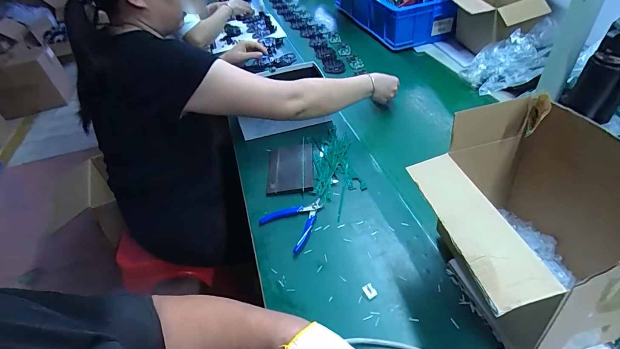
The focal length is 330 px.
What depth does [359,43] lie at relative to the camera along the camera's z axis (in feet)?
3.874

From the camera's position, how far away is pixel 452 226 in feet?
1.240

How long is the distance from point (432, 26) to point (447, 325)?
1013 mm

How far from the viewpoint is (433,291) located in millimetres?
499

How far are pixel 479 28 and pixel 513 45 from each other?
0.320 m

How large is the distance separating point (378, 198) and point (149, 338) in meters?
0.439

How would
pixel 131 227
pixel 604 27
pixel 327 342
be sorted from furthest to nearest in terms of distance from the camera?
pixel 131 227 → pixel 604 27 → pixel 327 342

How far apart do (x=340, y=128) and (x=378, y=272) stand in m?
0.397

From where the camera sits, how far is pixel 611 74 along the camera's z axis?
63.8cm

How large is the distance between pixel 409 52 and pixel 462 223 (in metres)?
0.952

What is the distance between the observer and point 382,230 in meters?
0.587

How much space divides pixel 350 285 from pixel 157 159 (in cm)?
54.3

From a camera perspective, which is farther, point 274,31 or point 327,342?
point 274,31

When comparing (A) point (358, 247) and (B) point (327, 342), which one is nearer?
(B) point (327, 342)

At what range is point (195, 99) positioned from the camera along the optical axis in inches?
26.43

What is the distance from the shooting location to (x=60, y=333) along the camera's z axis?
0.809 ft

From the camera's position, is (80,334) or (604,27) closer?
(80,334)

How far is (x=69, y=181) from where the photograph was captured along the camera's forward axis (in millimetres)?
1264

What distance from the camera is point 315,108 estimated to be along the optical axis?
70.4 cm

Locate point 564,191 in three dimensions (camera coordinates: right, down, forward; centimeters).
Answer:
(34.1, 2.3, 43.9)

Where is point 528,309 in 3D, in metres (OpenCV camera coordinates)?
(0.293, 0.180, 0.439)

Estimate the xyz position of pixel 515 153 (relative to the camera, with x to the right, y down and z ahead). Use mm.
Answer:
(309, -32, 494)

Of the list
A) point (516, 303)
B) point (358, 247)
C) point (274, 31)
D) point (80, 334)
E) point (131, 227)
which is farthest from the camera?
point (274, 31)
